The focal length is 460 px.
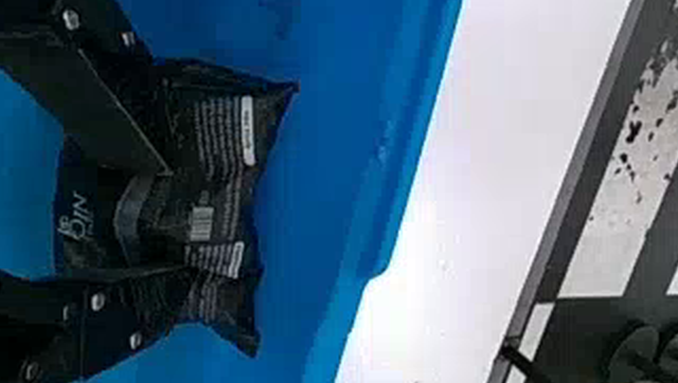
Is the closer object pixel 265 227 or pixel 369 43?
pixel 369 43

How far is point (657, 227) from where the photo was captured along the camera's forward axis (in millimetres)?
1793

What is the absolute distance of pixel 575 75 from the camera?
0.28 metres

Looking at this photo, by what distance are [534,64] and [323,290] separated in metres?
0.19

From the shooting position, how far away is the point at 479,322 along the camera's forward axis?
318 millimetres

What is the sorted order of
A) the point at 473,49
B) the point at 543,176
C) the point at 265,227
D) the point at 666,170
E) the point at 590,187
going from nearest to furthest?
1. the point at 265,227
2. the point at 473,49
3. the point at 543,176
4. the point at 590,187
5. the point at 666,170

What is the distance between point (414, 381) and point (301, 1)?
9.94 inches

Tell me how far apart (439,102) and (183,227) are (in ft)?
0.48

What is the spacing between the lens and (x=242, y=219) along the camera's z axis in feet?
0.56

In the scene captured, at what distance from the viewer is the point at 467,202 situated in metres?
0.28

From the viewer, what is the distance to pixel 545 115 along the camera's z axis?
28.0cm

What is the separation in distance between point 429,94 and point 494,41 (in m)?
0.12

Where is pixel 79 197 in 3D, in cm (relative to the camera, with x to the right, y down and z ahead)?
(-9.6, 0.2, 17.0)

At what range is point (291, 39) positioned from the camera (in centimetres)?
17.6

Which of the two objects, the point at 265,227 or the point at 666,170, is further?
the point at 666,170

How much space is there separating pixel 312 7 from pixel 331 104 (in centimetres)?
3.7

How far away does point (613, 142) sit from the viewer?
1504 mm

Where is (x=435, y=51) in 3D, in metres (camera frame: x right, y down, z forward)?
(0.030, -0.044, 0.143)

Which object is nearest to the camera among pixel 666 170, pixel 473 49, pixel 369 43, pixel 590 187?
pixel 369 43

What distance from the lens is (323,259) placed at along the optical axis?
0.566ft

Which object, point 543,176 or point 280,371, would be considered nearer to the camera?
point 280,371

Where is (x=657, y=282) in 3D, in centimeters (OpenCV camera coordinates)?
(135.9, 38.9, 193.2)

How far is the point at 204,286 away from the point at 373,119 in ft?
0.29
